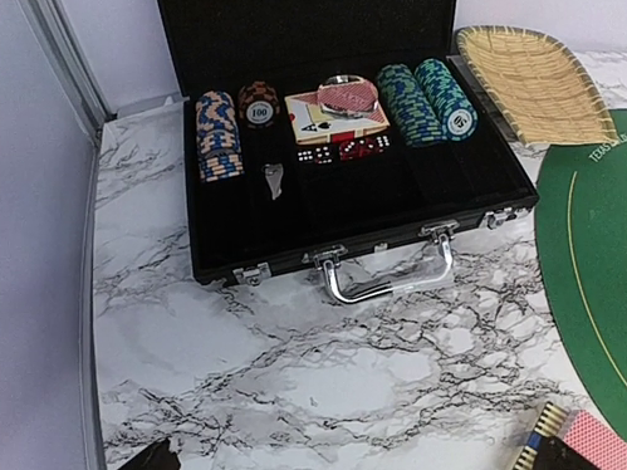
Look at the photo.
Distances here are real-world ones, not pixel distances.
Measure the straight-line distance from point (27, 13) to point (538, 283). Tell me briefly.
Straight line: 21.3 in.
Measure the straight-line distance from point (162, 393) to point (76, 163). Tell me briefly.
Straight line: 10.9 in.
Measure the straight-line distance from point (289, 346) to point (460, 91). Tell me briefly.
Straight line: 11.6 in.
Could you estimate how far point (538, 283) is from the camera? Tell me briefly.
Roughly 12.9 in from the viewpoint.
Say the depth of point (289, 346). Tell me briefly.
Estimated at 12.4 in.
How far away does point (27, 13) sit from the point where this was shot? Tell me briefly.
Somewhere near 12.3 in.
What depth does the camera see point (460, 91) at? Tell me briefly.
The depth is 15.6 in.
please estimate depth for point (76, 163)
Tell me briefly.
Depth: 16.5 in.
